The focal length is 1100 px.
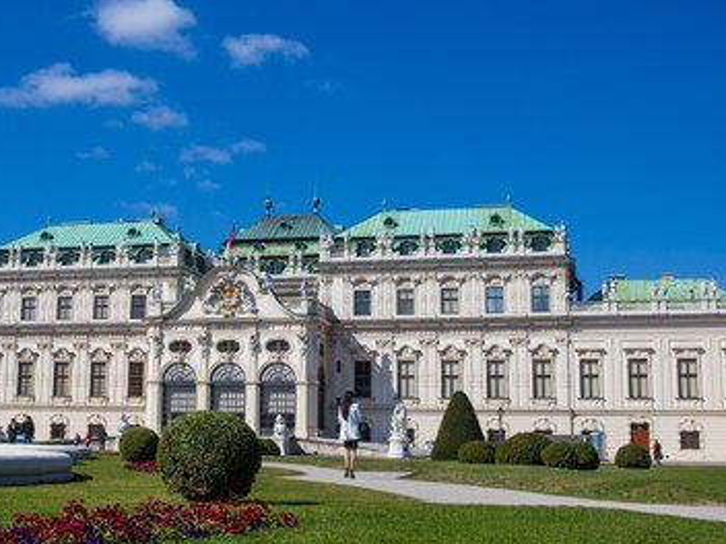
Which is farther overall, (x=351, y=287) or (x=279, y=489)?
(x=351, y=287)

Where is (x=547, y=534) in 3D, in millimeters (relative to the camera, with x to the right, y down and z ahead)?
(3105, 4452, 19023)

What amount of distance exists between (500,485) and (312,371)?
34.8m

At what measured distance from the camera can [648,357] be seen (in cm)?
6981

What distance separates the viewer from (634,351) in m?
69.9

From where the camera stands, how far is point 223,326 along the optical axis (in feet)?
231

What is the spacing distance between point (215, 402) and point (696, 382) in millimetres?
29812

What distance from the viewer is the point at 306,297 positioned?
2794 inches

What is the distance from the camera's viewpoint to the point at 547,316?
2774 inches

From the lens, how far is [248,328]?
69906mm

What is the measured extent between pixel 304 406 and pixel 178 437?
46.1 meters

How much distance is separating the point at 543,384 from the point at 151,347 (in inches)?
1000

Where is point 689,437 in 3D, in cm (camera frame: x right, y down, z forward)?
(1966, 1004, 6864)

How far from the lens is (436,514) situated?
22176mm

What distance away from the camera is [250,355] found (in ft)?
229

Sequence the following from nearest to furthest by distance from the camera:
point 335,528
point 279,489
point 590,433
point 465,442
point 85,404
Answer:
point 335,528, point 279,489, point 465,442, point 590,433, point 85,404

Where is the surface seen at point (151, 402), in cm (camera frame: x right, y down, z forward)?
(-1379, 857, 7113)

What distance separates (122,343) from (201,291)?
8943 mm

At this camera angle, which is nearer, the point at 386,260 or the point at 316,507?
the point at 316,507

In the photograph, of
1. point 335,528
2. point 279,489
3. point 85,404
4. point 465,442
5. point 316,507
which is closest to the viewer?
point 335,528

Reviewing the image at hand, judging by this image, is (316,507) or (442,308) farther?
(442,308)

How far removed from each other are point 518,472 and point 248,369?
3428 centimetres

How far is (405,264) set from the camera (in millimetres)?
72692
